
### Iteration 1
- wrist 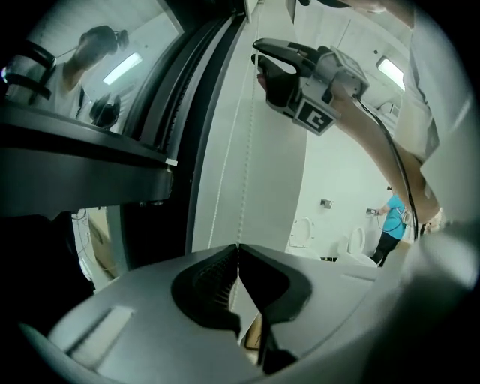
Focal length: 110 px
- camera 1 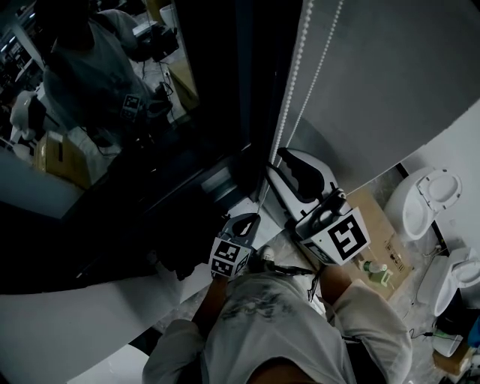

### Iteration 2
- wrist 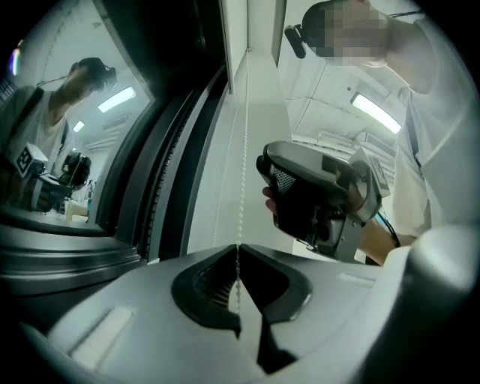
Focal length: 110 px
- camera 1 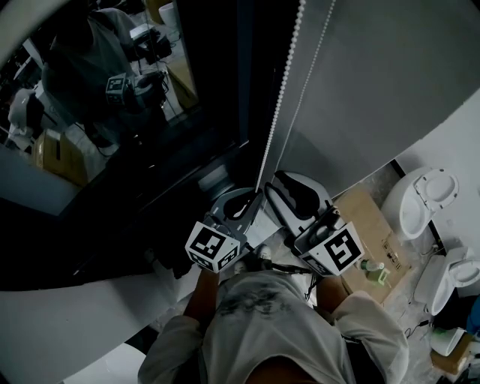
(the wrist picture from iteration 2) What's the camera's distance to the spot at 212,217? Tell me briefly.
Maybe 236 mm.
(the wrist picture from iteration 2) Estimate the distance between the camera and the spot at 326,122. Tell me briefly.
1425 mm, roughly.
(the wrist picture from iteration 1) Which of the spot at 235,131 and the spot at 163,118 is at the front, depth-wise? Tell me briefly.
The spot at 163,118.
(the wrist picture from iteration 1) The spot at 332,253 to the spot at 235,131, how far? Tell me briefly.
I'd say 2808 mm.
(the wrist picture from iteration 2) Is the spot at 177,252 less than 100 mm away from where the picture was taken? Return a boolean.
False
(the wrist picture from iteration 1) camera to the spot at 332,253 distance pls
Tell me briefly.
The spot at 332,253 sits about 1718 mm away.
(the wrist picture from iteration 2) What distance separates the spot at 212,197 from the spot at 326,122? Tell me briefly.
Roughly 2230 mm in a straight line.
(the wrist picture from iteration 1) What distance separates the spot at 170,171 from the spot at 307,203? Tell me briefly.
About 2061 mm.
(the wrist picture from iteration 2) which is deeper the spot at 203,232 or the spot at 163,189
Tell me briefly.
The spot at 203,232 is further away.
